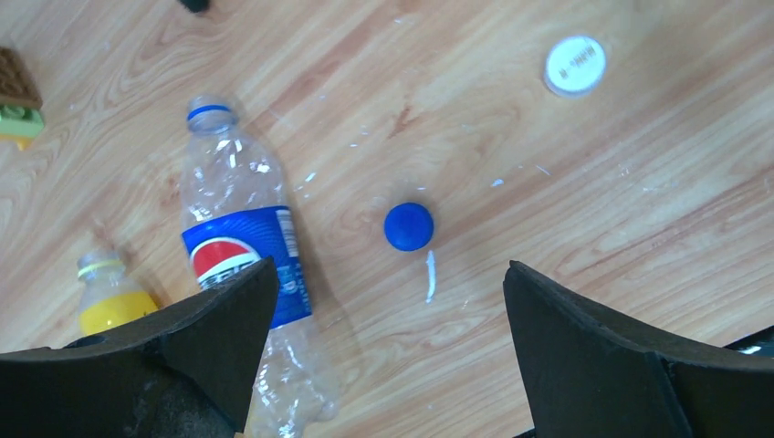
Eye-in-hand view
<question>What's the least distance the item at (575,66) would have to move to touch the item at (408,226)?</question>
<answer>9.6cm</answer>
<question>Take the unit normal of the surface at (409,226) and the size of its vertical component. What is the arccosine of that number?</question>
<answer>10°</answer>
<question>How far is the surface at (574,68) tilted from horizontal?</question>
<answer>1°</answer>
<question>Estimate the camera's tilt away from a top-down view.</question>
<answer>19°</answer>
